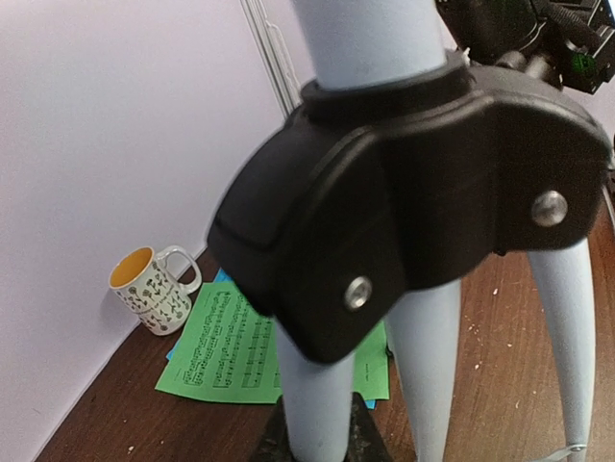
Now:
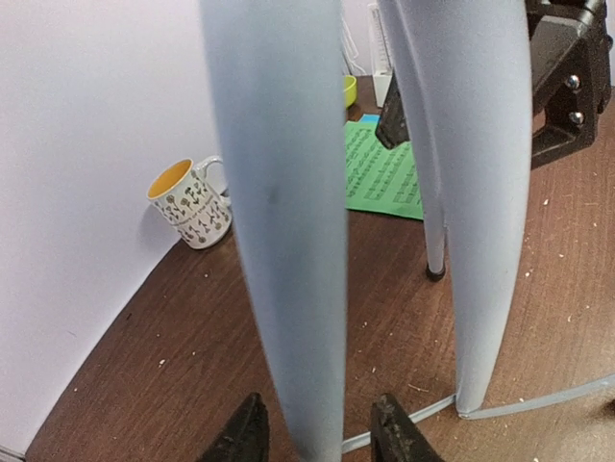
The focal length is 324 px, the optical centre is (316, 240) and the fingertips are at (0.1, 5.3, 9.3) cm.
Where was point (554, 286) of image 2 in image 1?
[503, 375]
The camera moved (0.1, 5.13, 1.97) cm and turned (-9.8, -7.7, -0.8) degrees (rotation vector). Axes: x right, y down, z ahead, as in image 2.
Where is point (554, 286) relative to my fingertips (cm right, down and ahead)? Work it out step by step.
In image 1: (503, 375)
Lens distortion: too large to triangulate
Depth ≈ 24.4 cm
Right of the camera ≈ 22.3 cm
Down from the camera ≈ 4.2 cm
Offset = (right, down, depth) - fingertips = (22.3, 4.2, 24.4) - (0.1, 5.3, 9.3) = (22.2, -1.1, 15.1) cm
If I closed now, would that point be between the fingertips? no
